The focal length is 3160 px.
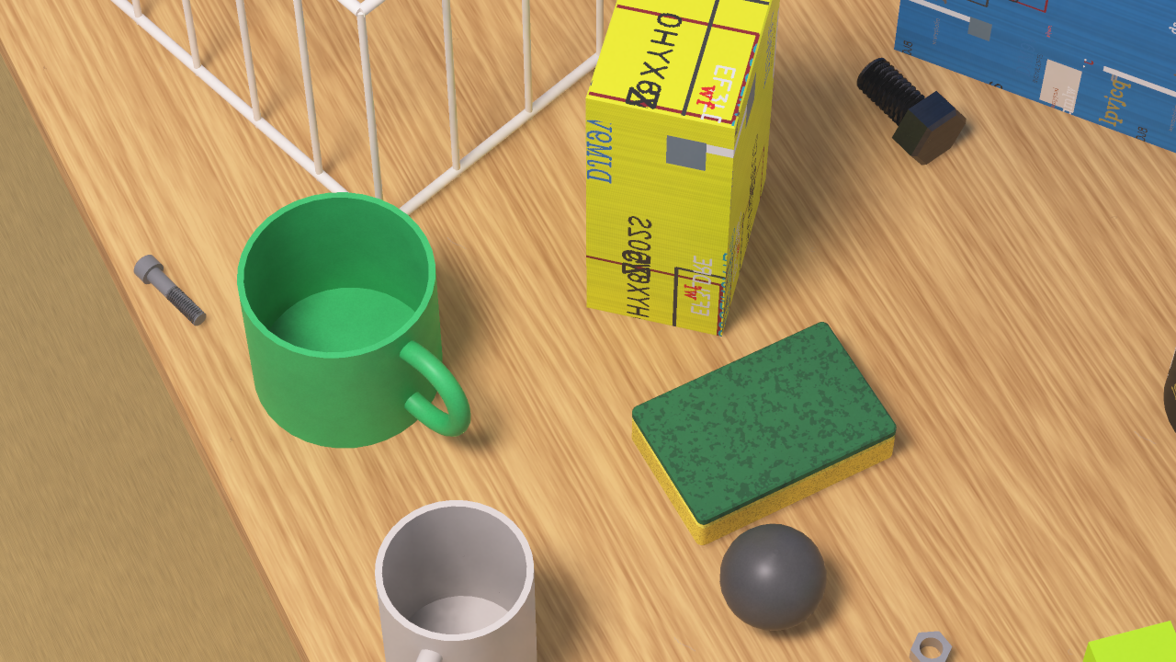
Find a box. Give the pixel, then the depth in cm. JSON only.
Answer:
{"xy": [677, 156], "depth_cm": 137.7}

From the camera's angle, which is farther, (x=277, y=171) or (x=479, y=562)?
(x=277, y=171)

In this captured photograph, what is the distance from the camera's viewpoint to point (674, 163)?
1.381 m

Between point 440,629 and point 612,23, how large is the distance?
0.278 m

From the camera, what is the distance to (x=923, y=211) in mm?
1528

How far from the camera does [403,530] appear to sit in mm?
1341

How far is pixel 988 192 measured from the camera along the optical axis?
1534mm

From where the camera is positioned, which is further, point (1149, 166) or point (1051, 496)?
point (1149, 166)

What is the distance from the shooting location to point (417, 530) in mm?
1351

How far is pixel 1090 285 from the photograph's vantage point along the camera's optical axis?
4.939 ft

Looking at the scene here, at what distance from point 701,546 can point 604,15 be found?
0.306 metres

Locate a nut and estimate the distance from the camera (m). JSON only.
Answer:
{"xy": [932, 642], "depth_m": 1.400}

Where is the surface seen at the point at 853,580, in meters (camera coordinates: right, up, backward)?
(0.119, -0.112, -1.421)

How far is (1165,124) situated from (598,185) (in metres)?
0.302

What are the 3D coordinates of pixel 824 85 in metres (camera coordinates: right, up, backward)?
(0.117, 0.121, -1.569)

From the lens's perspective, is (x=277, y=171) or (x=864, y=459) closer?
(x=864, y=459)

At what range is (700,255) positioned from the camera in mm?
1436

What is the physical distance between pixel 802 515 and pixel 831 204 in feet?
0.566

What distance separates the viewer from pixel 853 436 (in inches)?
56.33
